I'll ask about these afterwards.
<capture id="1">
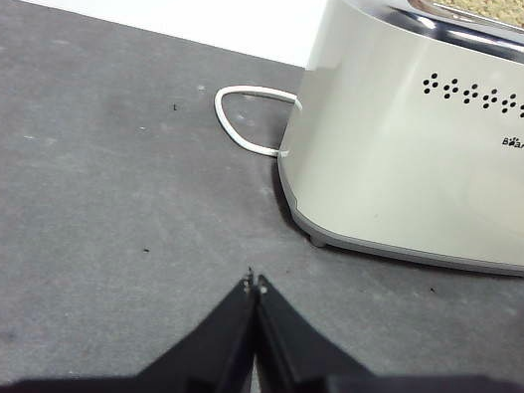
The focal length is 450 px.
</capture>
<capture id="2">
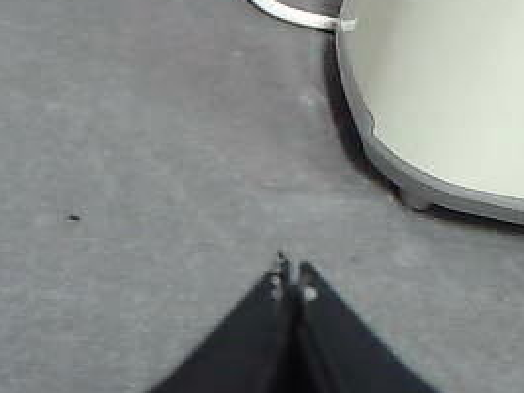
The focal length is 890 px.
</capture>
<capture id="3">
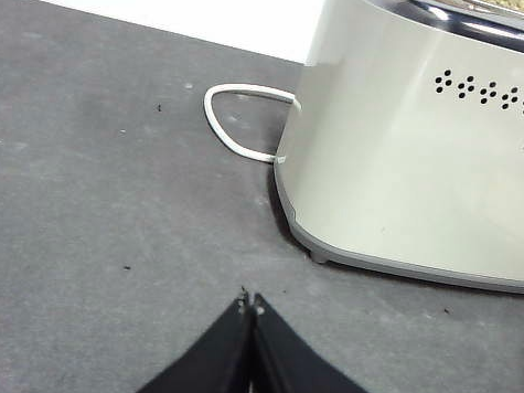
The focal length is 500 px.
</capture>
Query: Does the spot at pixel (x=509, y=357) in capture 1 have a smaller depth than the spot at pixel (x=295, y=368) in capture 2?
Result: no
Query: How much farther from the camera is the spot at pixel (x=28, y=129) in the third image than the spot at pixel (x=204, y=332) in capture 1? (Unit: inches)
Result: 12.6 in
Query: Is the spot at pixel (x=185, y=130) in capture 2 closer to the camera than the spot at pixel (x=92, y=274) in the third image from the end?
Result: no
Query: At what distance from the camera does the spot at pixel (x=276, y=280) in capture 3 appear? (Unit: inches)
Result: about 13.3 in
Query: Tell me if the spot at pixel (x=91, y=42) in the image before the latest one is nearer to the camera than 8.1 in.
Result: no
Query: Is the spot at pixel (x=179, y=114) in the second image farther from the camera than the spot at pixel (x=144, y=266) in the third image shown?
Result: yes
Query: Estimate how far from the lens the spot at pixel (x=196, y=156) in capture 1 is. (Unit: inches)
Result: about 17.3 in
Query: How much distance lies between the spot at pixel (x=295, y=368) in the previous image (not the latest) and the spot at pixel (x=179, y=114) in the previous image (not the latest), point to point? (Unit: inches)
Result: about 10.8 in
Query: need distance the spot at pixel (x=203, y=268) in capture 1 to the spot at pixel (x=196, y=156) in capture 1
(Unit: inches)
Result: about 6.1 in
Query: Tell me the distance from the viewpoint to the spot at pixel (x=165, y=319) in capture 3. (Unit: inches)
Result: about 11.2 in
